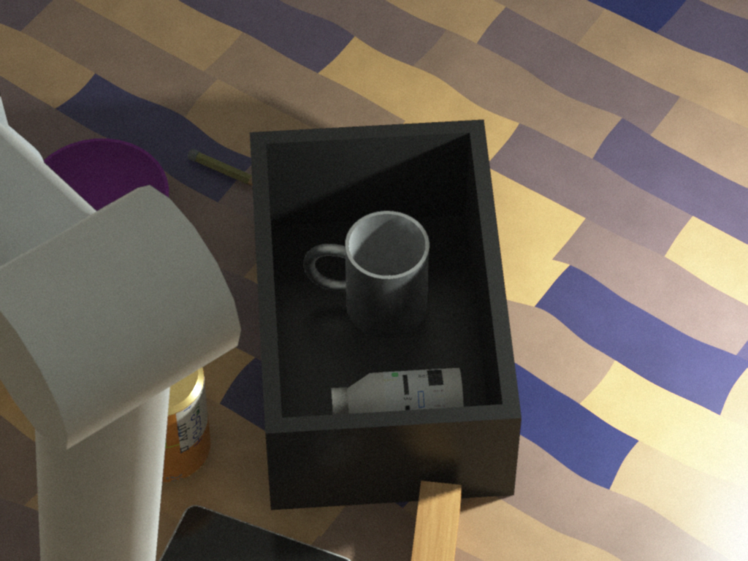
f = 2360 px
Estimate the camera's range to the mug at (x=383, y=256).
204 centimeters.
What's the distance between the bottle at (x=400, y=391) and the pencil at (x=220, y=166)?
31 centimeters.
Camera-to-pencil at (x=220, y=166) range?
212 centimeters.
